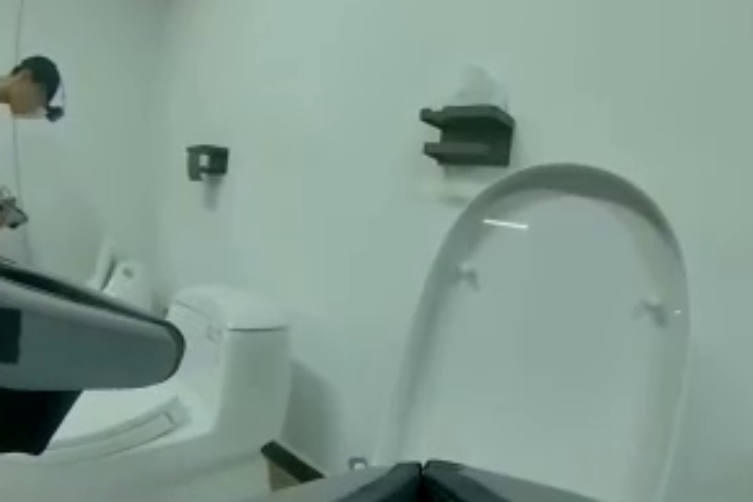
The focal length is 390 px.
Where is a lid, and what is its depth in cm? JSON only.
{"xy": [555, 350], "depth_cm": 50.2}
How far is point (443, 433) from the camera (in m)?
0.56
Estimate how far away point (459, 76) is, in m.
0.82
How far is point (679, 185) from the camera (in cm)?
58.7
